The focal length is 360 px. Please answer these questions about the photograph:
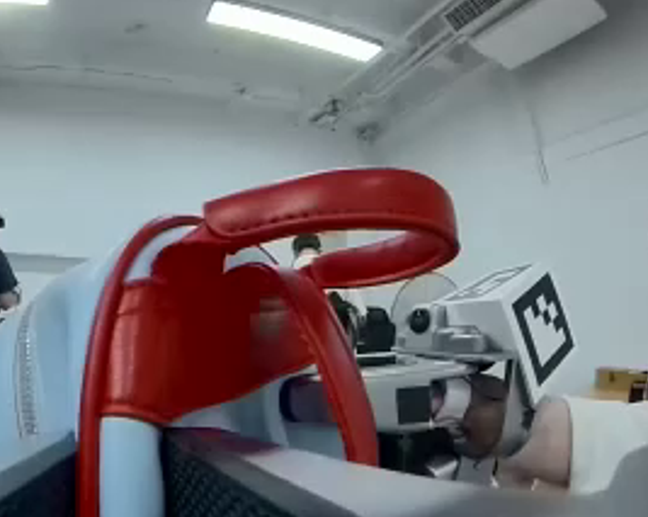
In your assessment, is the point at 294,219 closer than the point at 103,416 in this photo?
No

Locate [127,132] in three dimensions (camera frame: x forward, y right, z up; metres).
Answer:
(2.884, -1.684, 1.186)

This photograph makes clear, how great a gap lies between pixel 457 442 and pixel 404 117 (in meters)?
4.270

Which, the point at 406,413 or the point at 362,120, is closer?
the point at 406,413

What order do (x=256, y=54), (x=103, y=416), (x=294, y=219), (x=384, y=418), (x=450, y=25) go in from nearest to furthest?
(x=103, y=416), (x=294, y=219), (x=384, y=418), (x=450, y=25), (x=256, y=54)

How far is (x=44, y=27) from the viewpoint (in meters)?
2.023

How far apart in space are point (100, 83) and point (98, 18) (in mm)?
695

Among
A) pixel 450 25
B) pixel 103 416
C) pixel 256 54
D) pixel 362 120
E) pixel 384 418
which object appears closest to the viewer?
pixel 103 416

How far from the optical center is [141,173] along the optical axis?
9.639 feet

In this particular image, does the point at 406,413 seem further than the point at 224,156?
No

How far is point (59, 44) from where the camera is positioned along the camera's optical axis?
225.6 cm

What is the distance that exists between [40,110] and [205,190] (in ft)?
5.703

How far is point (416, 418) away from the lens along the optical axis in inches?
7.34

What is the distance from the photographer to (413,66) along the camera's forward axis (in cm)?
323.4

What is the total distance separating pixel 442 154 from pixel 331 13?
169.5 centimetres

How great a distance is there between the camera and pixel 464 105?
3.520 meters

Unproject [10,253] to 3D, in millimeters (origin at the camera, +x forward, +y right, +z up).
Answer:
(2224, -2478, 26)

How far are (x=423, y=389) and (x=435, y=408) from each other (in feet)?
0.048

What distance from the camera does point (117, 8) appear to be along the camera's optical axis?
2.139m

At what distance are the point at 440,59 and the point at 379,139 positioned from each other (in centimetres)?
124.6

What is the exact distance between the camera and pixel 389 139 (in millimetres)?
4291

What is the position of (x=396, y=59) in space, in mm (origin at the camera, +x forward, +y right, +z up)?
(3277, 754, 1719)

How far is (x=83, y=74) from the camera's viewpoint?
2.524 m
